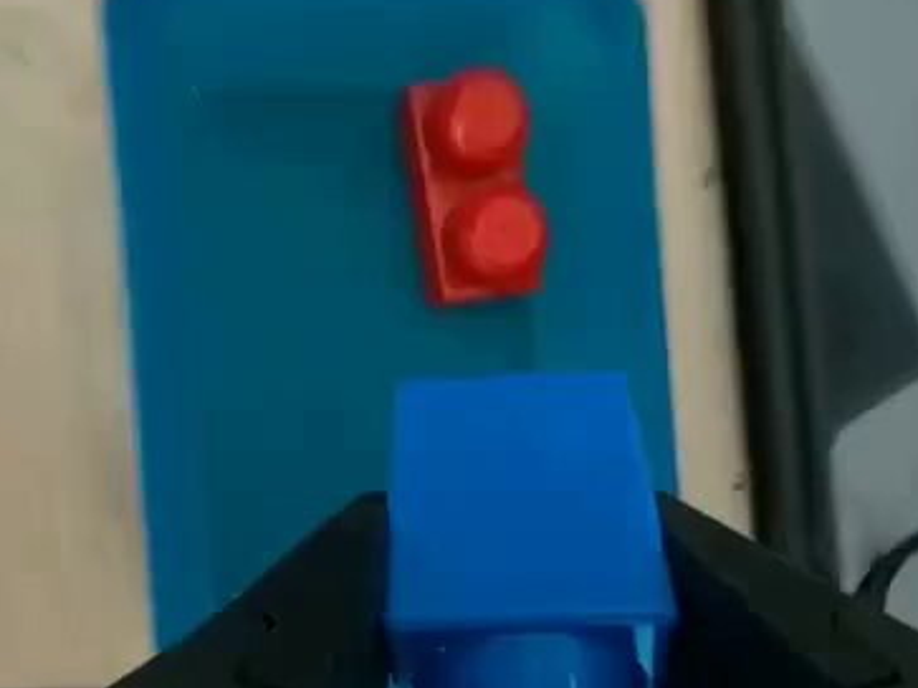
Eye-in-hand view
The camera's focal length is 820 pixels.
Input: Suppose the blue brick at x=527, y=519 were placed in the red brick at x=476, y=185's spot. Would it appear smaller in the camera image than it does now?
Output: yes
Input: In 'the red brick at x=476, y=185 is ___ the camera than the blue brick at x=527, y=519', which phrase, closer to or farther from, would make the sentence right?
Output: farther from
